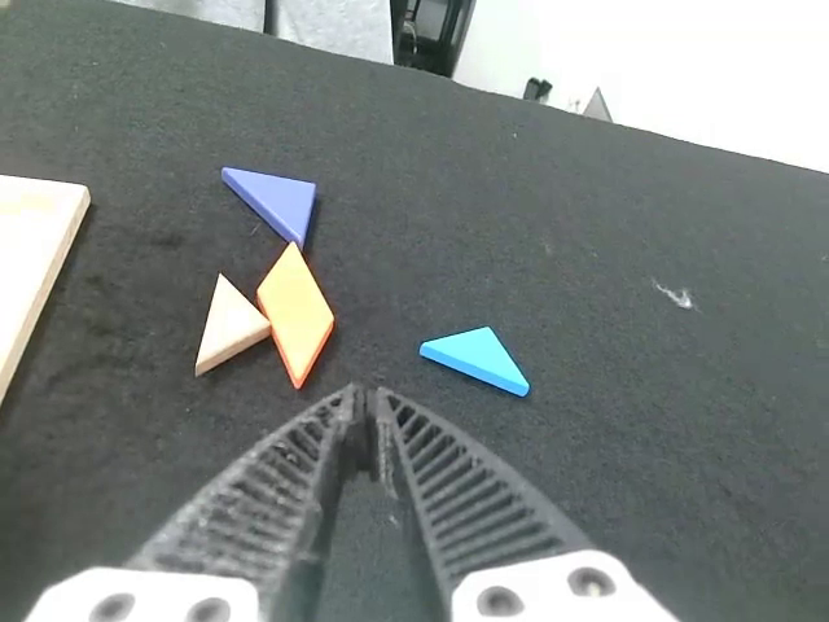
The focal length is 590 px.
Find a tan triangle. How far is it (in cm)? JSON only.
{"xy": [231, 327], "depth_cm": 23.5}
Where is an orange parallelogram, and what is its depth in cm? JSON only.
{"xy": [297, 314], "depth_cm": 24.8}
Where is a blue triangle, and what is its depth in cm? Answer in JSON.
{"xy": [476, 360], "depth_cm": 24.9}
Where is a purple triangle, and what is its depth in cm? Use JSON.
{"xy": [275, 197], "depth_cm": 29.5}
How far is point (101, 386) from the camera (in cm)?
21.3
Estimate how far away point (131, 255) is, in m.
0.257
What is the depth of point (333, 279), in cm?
27.5
